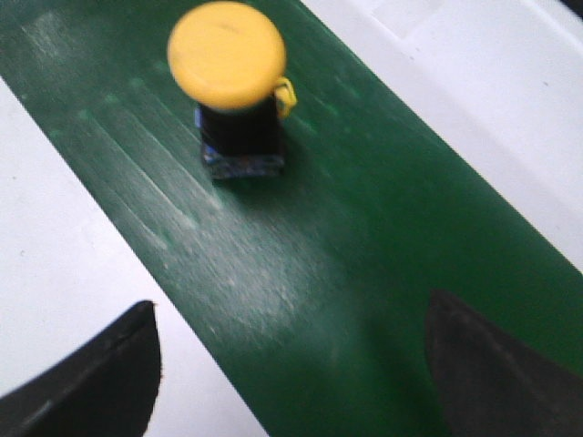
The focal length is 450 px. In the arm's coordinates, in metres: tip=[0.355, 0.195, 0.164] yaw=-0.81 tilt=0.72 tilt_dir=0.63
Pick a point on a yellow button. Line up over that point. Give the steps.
Yellow button: at (225, 47)
Spot straight below the gripper: (279, 347)
Error right in the image ≈ -0.023 m
Error up in the image ≈ 0.088 m
Image right, in the arm's axes = (cos(yaw), sin(yaw)) = (cos(-0.81), sin(-0.81)) = (0.689, -0.724)
Image up, in the arm's axes = (-sin(yaw), cos(yaw)) = (0.724, 0.689)
Move = error right × image right + error up × image up = -0.023 × (0.689, -0.724) + 0.088 × (0.724, 0.689) = (0.048, 0.077) m
Goal = tip + move = (0.355, 0.195) + (0.048, 0.077) = (0.403, 0.272) m
Length of the move = √(0.048² + 0.077²) = 0.091 m
Lined up to begin with (within 0.02 m)? 0.091 ≥ 0.02, so no
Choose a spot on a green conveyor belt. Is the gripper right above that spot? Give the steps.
Green conveyor belt: at (301, 273)
Spot straight below the gripper: (279, 347)
Error right in the image ≈ 0.009 m
Error up in the image ≈ 0.031 m
Image right, in the arm's axes = (cos(yaw), sin(yaw)) = (cos(-0.81), sin(-0.81)) = (0.689, -0.724)
Image up, in the arm's axes = (-sin(yaw), cos(yaw)) = (0.724, 0.689)
Move = error right × image right + error up × image up = 0.009 × (0.689, -0.724) + 0.031 × (0.724, 0.689) = (0.029, 0.015) m
Goal = tip + move = (0.355, 0.195) + (0.029, 0.015) = (0.384, 0.210) m
Length of the move = √(0.029² + 0.015²) = 0.033 m
Lined up (within 0.02 m)? 0.033 ≥ 0.02, so no
